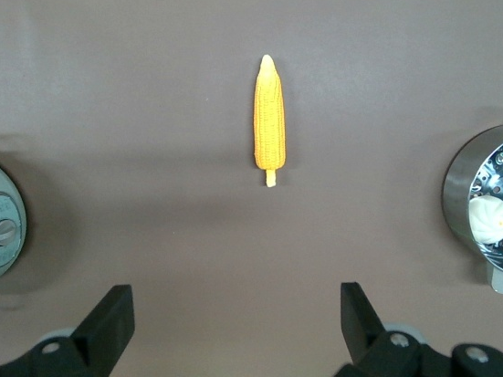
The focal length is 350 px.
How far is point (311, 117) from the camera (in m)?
0.59
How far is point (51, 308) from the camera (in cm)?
65.1
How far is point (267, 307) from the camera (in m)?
0.64
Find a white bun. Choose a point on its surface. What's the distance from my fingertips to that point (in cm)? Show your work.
Where the fingertips would meet: pixel (238, 287), depth ~ 16.4 cm
White bun: pixel (489, 218), depth ~ 55.6 cm
Ahead = object depth - fingertip depth = 55.6 - 16.4 = 39.2 cm
Right of the fingertips ~ 37.3 cm
Down from the fingertips ~ 3.4 cm
Distance = sqrt(ahead**2 + right**2 + down**2) = sqrt(39.2**2 + 37.3**2 + 3.4**2) = 54.2 cm
